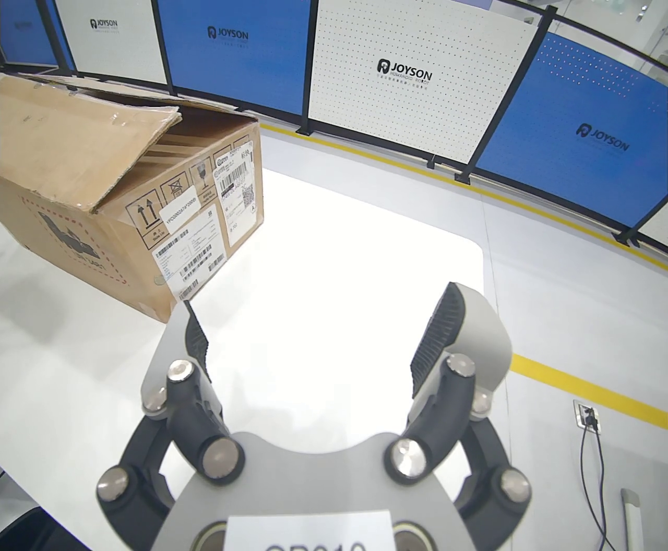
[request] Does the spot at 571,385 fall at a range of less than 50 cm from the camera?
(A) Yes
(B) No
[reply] B
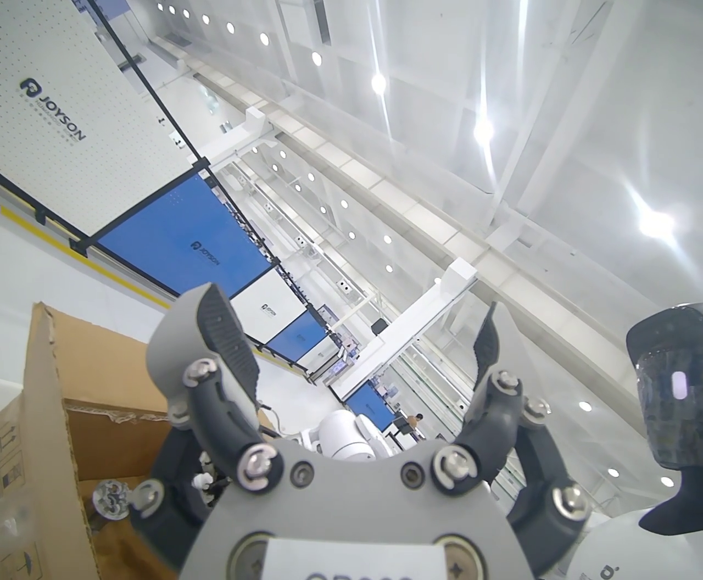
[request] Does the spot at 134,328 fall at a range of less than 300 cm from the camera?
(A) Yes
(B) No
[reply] A
